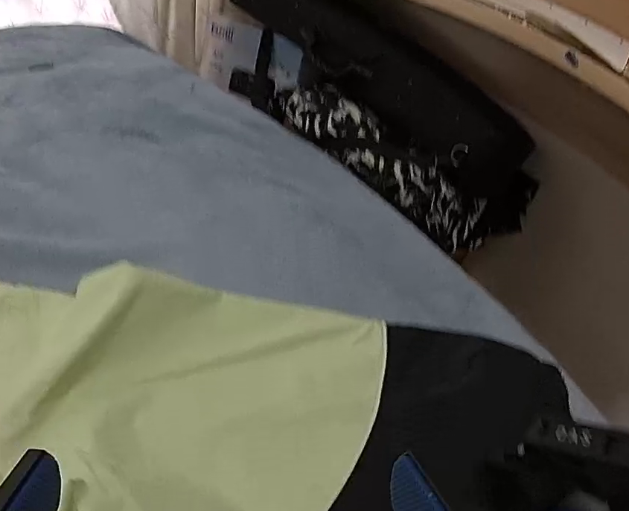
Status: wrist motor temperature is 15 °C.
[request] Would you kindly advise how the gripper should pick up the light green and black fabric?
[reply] Pinch a raised fold of the fabric gently and lift it slowly so that the cover beneath isn't caught too.
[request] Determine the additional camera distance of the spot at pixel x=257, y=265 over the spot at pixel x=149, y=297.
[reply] Approximately 3.3 inches
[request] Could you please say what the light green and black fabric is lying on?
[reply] On the grey-blue bed cover.
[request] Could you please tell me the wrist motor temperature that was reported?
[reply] The reported wrist motor temperature is 15 °C.
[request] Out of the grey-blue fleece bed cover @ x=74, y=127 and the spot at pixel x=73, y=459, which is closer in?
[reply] The spot at pixel x=73, y=459
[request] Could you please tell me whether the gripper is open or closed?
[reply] The gripper is open, with its two fingers spread well apart.
